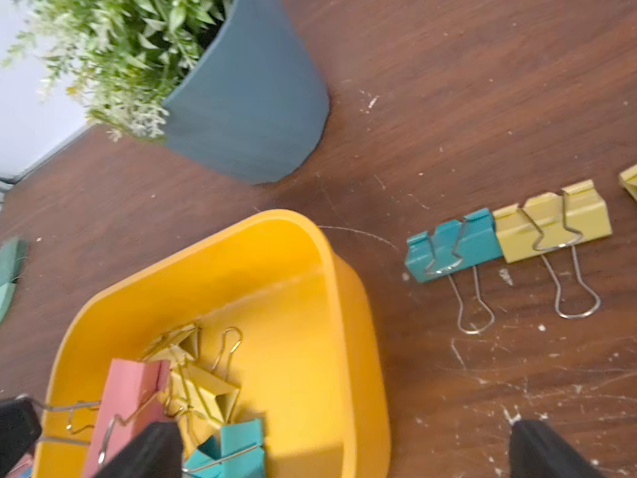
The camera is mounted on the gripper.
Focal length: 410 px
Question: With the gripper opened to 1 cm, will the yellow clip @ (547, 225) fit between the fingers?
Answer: No

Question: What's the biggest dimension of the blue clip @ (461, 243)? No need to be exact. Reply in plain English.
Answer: The length of the blue clip @ (461, 243) is about 5 cm.

